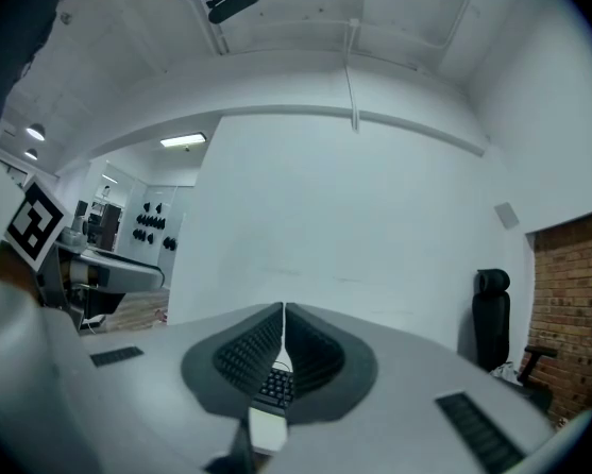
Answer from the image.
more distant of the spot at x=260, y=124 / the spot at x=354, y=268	The spot at x=260, y=124.
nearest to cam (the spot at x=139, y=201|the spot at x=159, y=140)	The spot at x=159, y=140.
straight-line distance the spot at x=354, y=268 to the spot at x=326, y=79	1.486 m.
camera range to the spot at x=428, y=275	0.761 m.
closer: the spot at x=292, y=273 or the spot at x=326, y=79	The spot at x=292, y=273.
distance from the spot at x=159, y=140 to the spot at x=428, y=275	4.795 m.
